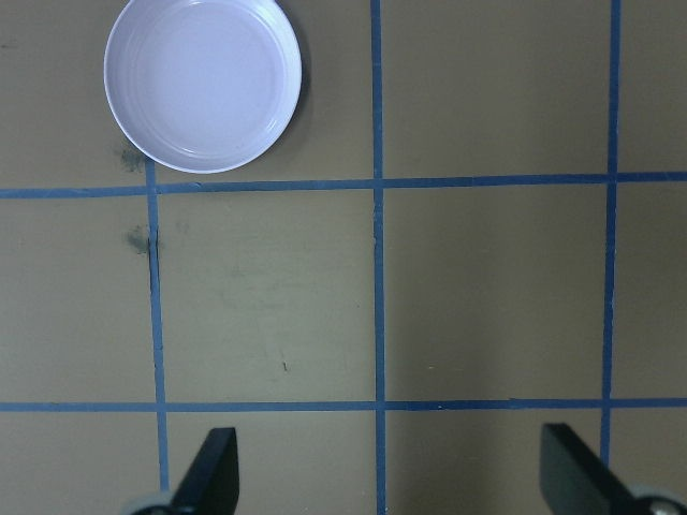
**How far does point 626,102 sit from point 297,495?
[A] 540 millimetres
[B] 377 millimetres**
[A]

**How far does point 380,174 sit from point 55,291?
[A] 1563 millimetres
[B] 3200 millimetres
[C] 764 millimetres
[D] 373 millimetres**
[D]

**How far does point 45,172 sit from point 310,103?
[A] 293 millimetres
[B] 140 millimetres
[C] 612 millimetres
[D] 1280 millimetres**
[A]

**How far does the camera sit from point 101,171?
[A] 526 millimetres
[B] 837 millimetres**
[A]

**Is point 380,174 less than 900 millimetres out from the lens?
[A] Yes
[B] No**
[A]

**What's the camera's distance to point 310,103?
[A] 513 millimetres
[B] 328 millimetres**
[A]

